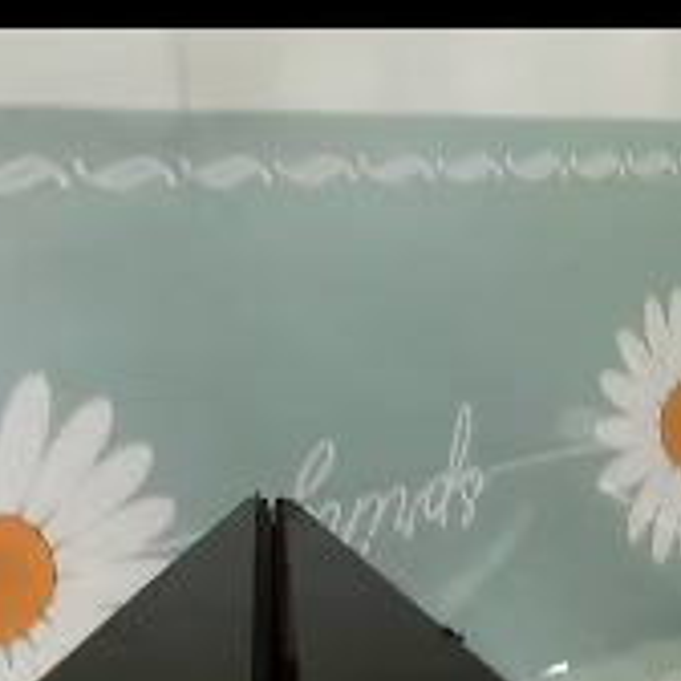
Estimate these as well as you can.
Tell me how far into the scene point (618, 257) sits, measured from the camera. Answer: 42cm
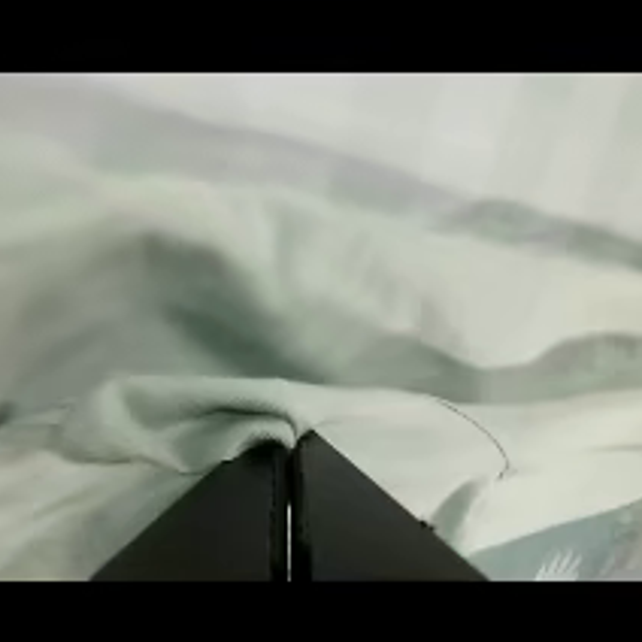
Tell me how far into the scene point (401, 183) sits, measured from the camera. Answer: 25cm
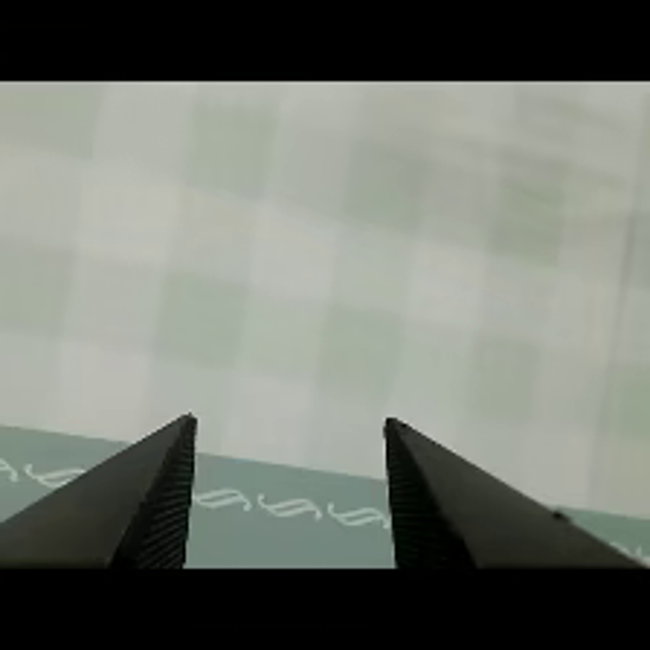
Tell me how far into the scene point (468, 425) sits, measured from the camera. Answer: 35cm
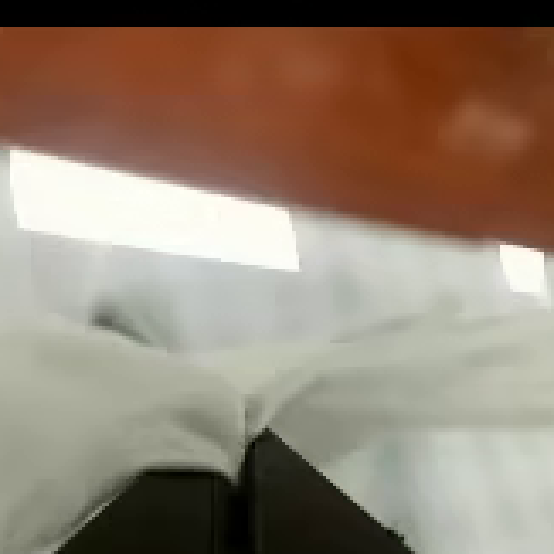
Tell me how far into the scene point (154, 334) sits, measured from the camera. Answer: 68cm
